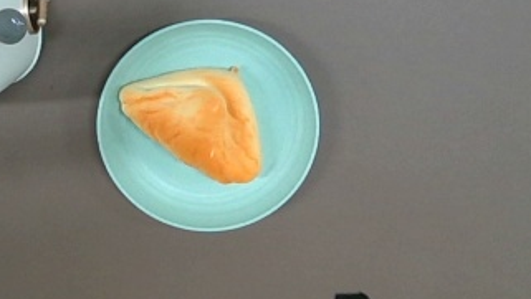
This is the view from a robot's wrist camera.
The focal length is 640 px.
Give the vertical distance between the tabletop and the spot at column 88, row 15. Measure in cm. ~0.0 centimeters.
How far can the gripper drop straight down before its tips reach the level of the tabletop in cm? ~43.1 centimeters.
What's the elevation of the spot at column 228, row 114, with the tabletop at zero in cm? ~3.6 centimeters.
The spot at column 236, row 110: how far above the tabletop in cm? ~3.0 centimeters.
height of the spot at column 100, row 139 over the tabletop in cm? ~2.1 centimeters.
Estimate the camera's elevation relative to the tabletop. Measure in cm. ~57.0 centimeters.
